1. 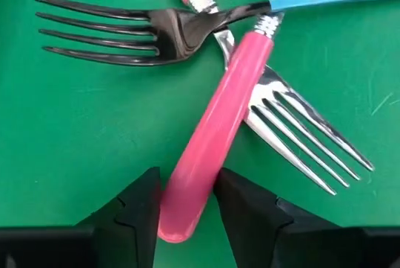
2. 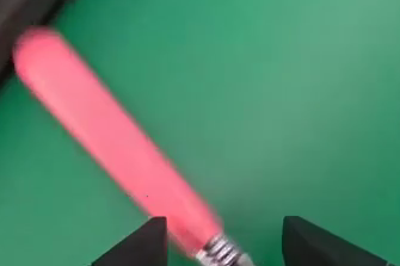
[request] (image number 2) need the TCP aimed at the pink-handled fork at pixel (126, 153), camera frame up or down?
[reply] In the picture, up.
